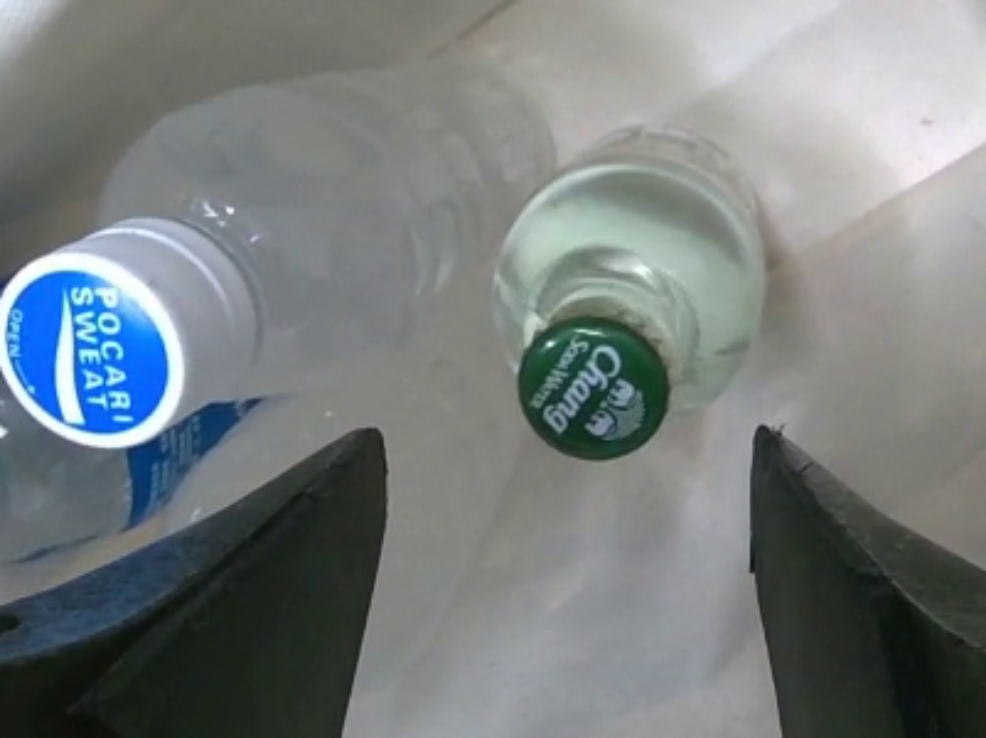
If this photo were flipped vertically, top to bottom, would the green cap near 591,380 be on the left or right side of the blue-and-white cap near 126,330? right
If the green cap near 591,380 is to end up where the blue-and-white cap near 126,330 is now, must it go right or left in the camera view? left
